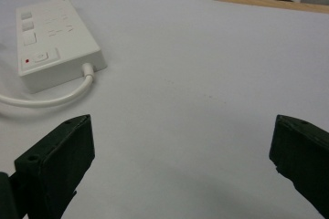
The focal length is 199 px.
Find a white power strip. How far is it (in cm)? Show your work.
Pixel: (56, 40)
Edge pixels: (17, 54), (88, 29)
Size in the image = sqrt((88 - 17)^2 + (54 - 29)^2) = 75 px
Real size: about 8.4 cm
Depth = focal length * real size / size in the image = 199 * 8.4 / 75 = 22.3 cm
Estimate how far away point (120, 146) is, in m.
0.158
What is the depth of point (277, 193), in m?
0.126
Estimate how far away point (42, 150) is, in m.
0.065
